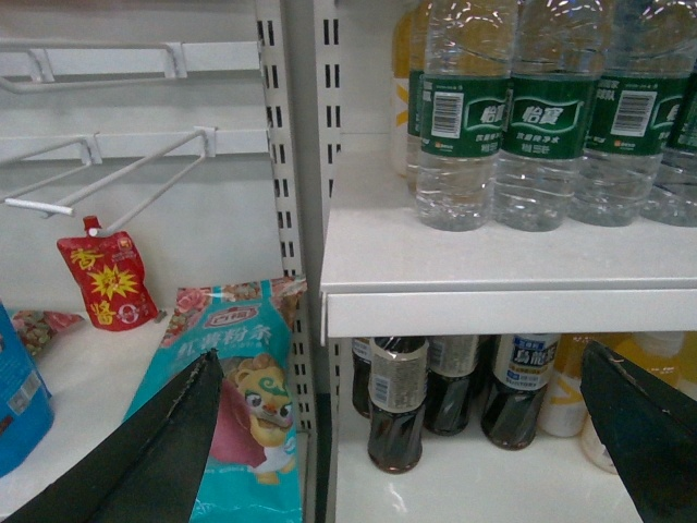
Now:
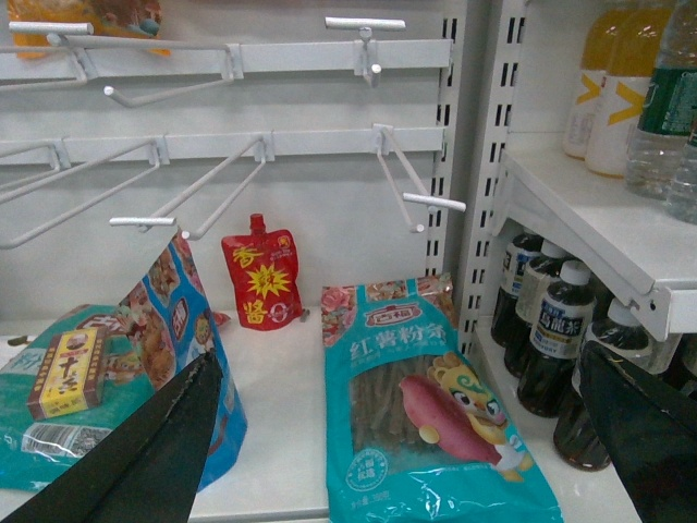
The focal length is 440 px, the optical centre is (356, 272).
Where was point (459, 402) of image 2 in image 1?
[248, 404]
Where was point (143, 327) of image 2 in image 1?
out of view
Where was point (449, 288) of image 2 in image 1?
[303, 289]
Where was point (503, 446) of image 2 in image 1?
[274, 448]
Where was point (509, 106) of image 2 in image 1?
[337, 107]
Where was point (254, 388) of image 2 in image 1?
[76, 389]
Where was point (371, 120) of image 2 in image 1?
[197, 122]
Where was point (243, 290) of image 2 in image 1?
[88, 291]
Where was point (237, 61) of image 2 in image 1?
[45, 64]
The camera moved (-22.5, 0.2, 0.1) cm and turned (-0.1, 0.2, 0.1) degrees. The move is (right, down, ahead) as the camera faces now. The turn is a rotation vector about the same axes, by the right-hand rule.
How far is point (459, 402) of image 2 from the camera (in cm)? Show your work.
In image 1: (248, 404)
Lens distortion: small
With the camera's turn undone = (248, 404) rotated by (0.1, -0.2, -0.1) degrees = (247, 403)
Disparity in x = 247 − 459 = -212 px
Pixels from centre = 247 − 356 = -109 px
Depth = (focal length × move right − pixels from centre × move ahead) / disparity = (440 × (-22.5) − (-109) × 0.1) / (-212) = (-9900 − (-10.9)) / (-212) = -9889.1 / (-212) = 46.6 cm
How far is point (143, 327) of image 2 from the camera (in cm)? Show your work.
In image 1: out of view, so can't triangulate
Depth by eye ≈ 32.8 cm
